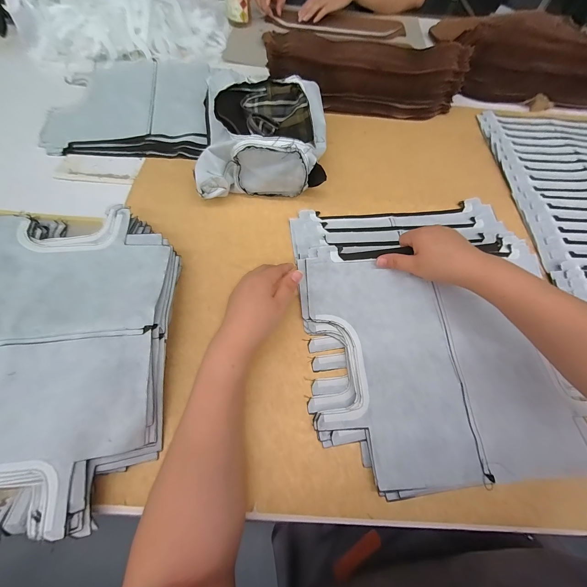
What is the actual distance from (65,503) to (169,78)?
29.85 inches

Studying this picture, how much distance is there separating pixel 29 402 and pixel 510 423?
1.736 feet

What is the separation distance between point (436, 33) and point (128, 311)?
1070mm

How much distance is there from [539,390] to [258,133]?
1.701 ft

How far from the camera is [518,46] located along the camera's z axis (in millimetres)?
565

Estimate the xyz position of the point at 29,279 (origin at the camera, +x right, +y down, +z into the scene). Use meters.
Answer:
(-0.327, -0.017, 0.322)

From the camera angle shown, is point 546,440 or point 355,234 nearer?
point 546,440

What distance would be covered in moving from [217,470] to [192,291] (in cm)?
22.5

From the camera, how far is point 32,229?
36.3 centimetres

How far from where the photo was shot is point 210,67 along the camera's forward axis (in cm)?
64.3

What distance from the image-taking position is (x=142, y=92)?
57.4 cm

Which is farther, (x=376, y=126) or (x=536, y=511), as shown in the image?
(x=376, y=126)

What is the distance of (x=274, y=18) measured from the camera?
749 mm

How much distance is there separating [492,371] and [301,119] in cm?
50.5

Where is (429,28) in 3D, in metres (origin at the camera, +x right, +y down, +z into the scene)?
(0.403, -0.784, 0.772)

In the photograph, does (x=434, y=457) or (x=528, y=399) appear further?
(x=528, y=399)

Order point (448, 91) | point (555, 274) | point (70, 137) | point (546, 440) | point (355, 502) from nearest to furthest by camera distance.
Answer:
point (355, 502), point (546, 440), point (555, 274), point (70, 137), point (448, 91)

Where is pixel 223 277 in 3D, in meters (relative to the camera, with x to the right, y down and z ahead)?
(-0.104, -0.024, 0.386)

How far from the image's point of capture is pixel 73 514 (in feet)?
0.783

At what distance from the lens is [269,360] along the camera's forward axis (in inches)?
13.39

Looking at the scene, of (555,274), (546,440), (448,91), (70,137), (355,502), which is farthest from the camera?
(448,91)

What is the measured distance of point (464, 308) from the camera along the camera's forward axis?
35.7cm

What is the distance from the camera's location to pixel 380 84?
0.540 metres
